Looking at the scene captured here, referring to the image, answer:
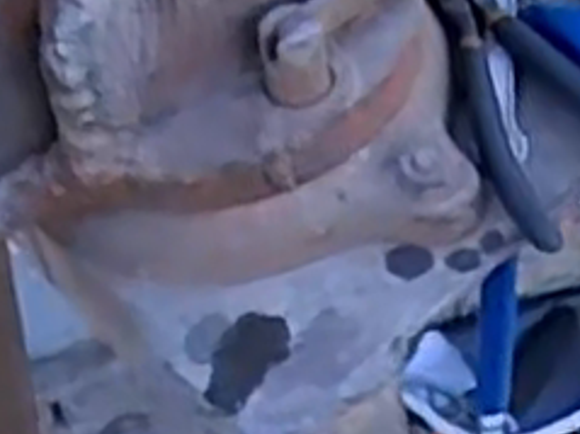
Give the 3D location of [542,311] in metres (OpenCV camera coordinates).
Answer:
(0.198, 0.074, 1.218)

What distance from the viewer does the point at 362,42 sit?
0.515m

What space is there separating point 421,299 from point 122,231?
0.339 feet

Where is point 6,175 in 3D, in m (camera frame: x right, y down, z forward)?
(-0.091, -0.013, 0.492)

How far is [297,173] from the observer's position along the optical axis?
500 millimetres

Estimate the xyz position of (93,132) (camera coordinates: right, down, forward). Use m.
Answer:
(-0.061, -0.026, 0.479)

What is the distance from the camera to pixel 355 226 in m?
0.511

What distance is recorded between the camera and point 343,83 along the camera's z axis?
50.2cm

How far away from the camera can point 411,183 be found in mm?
507

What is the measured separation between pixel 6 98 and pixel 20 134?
0.016m

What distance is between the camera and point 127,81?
47.6cm

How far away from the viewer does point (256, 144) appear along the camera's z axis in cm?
49.3

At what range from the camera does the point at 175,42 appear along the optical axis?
481mm

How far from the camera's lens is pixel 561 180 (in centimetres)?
52.3
